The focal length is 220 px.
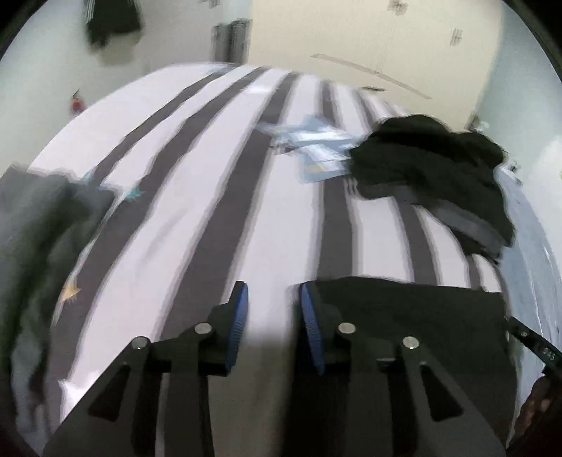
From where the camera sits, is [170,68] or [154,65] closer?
[170,68]

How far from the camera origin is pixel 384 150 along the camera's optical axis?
23.7 cm

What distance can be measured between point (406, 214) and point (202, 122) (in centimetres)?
30.7

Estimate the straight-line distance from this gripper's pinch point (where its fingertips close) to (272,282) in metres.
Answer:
0.026

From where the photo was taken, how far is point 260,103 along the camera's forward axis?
1.139 ft

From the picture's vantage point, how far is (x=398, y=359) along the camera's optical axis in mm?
55

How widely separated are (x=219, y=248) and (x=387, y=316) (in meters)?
0.135

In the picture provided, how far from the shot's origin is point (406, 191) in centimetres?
24.4

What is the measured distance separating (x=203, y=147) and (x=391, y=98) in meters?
1.355

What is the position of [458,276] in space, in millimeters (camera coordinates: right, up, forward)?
(216, -57, 182)

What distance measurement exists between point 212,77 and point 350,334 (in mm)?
586

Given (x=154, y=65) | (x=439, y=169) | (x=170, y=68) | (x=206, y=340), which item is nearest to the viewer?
(x=206, y=340)

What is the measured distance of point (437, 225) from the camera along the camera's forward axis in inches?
8.96

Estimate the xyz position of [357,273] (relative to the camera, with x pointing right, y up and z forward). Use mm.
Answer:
(68, -38, 171)

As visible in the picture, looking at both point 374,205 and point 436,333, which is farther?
point 374,205

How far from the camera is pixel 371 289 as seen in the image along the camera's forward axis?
0.449ft

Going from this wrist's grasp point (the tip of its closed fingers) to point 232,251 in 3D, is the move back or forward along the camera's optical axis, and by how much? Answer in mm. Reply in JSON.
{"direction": "forward", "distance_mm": 34}

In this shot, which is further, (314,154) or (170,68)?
(170,68)

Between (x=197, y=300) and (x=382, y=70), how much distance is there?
4.722 ft

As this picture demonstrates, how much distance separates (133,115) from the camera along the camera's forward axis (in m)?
0.284

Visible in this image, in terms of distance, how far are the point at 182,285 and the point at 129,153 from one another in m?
0.202

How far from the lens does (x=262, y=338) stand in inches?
5.11

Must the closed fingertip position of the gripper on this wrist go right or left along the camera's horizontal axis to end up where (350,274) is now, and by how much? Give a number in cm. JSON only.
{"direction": "right", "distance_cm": 6.1}

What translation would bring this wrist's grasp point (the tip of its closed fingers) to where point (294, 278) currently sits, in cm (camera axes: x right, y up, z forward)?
(1.3, -0.3, 3.0)

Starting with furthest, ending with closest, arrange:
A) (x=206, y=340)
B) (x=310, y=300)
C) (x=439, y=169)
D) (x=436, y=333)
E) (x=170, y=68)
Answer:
(x=170, y=68), (x=439, y=169), (x=436, y=333), (x=310, y=300), (x=206, y=340)

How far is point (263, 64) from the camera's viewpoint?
3.369 ft

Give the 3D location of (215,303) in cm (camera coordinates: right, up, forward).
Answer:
(-4.2, -5.2, 13.8)
